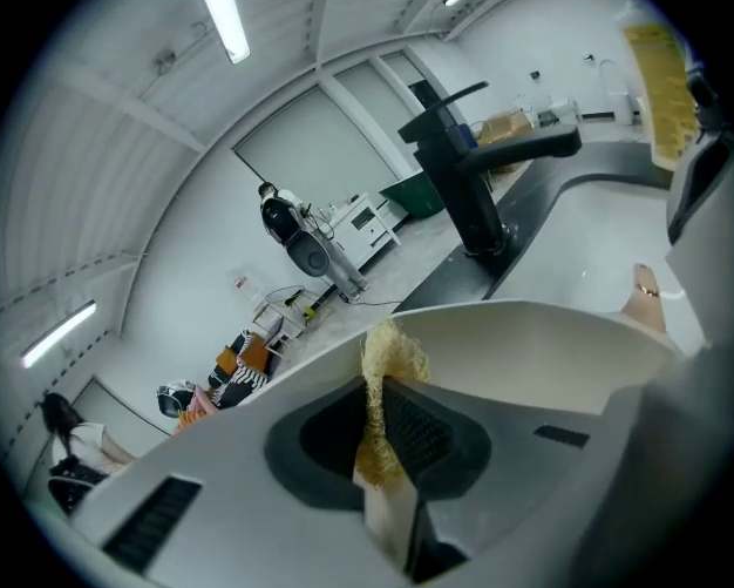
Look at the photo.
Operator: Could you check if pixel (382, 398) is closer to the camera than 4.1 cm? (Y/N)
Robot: N
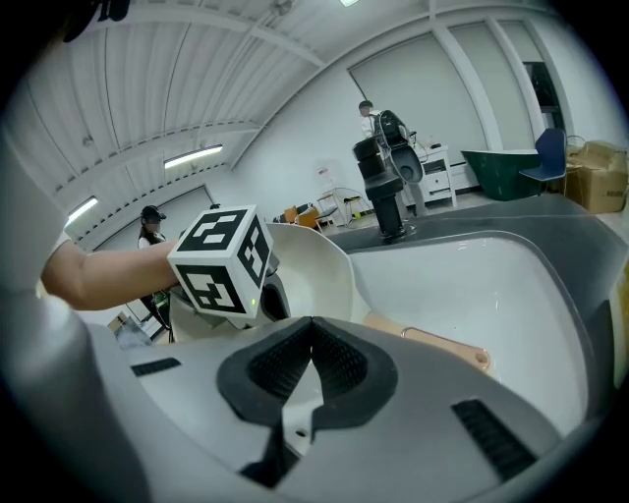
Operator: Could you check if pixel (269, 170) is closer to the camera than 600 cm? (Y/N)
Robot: Y
